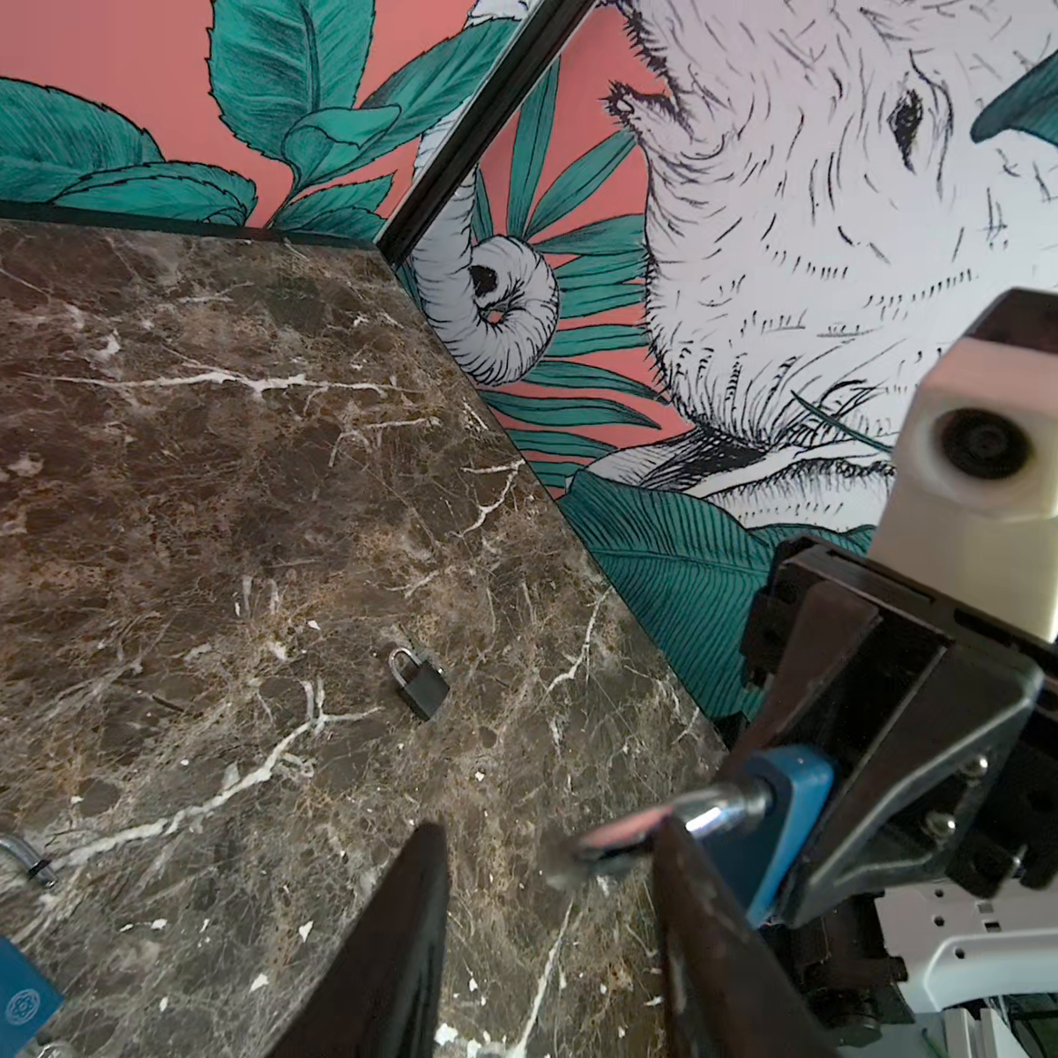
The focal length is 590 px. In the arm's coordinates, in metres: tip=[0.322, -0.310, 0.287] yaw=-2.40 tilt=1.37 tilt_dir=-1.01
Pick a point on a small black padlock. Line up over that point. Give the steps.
Small black padlock: pixel (421, 685)
Spot straight below the gripper: below the image
Gap right in the image ≈ 0.119 m
Gap up in the image ≈ 0.203 m
Image right, in the arm's axes = (cos(yaw), sin(yaw)) = (cos(-2.40), sin(-2.40)) = (-0.737, -0.675)
Image up, in the arm's axes = (-sin(yaw), cos(yaw)) = (0.675, -0.737)
Move = gap right × image right + gap up × image up = 0.119 × (-0.737, -0.675) + 0.203 × (0.675, -0.737) = (0.049, -0.230) m
Goal = tip + move = (0.322, -0.310) + (0.049, -0.230) = (0.371, -0.540) m
Length of the move = √(0.049² + (-0.230)²) = 0.235 m
Lined up before moving (within 0.02 m)? 0.235 ≥ 0.02, so no
